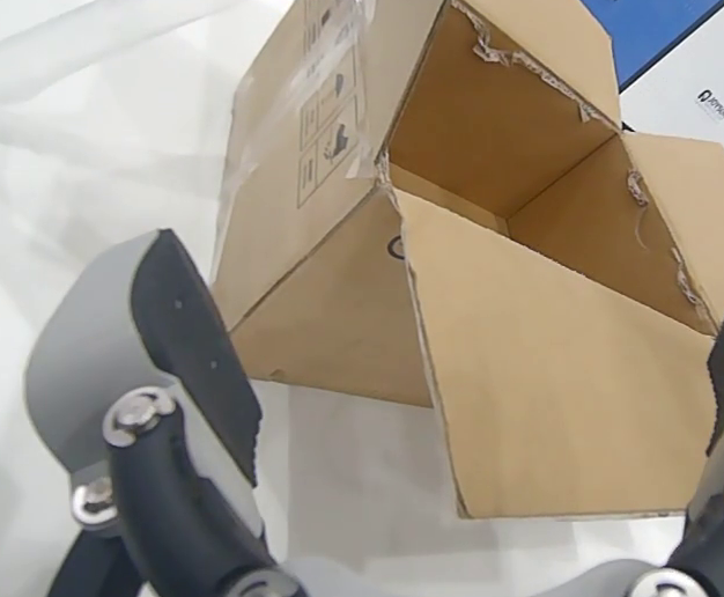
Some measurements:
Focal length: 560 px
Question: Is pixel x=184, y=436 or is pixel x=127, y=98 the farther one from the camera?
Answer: pixel x=127, y=98

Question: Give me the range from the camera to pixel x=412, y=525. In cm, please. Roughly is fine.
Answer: about 33 cm

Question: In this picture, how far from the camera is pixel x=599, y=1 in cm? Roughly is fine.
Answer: about 261 cm

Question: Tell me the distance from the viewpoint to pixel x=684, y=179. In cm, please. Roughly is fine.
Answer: about 45 cm

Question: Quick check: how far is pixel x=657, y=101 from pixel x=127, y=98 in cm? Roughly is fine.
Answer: about 369 cm

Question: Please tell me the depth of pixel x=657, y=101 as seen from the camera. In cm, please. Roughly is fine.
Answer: about 322 cm

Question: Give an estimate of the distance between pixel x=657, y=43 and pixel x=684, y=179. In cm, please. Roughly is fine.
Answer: about 310 cm

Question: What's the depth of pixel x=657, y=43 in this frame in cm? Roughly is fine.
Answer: about 285 cm

